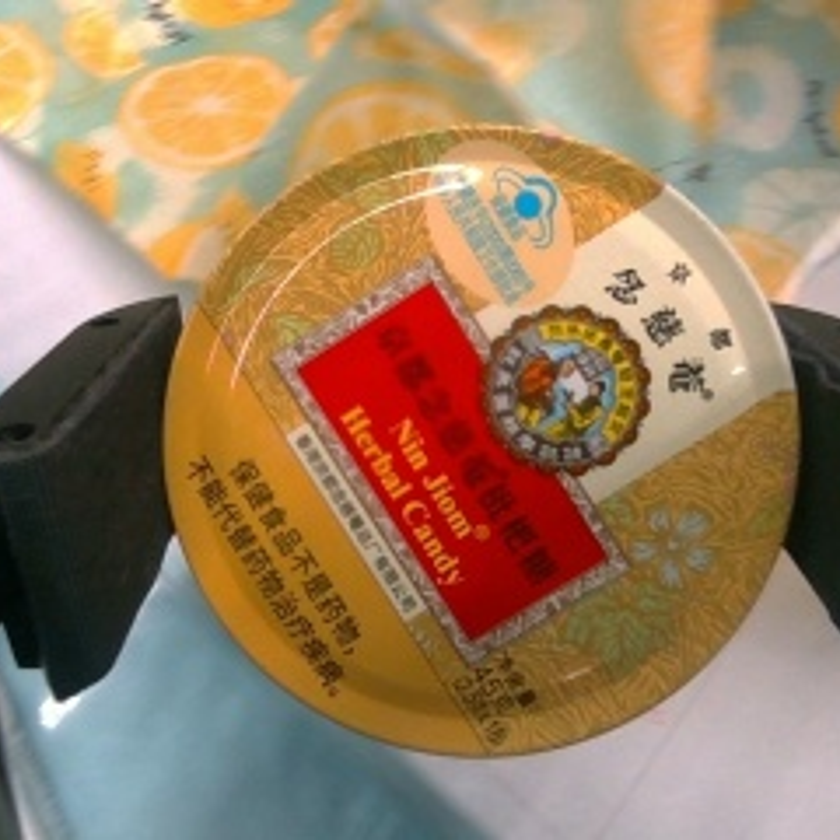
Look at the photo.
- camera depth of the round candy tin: 7.6 centimeters
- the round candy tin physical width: 6.3 centimeters
